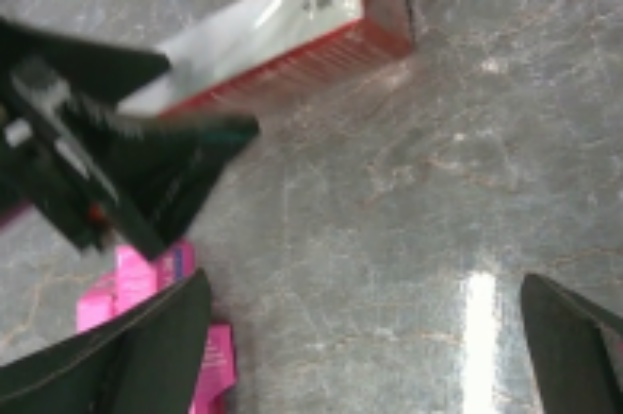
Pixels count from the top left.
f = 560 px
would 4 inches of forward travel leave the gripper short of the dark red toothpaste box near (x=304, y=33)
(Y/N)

Y

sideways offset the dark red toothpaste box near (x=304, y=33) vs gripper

1.2 inches to the left

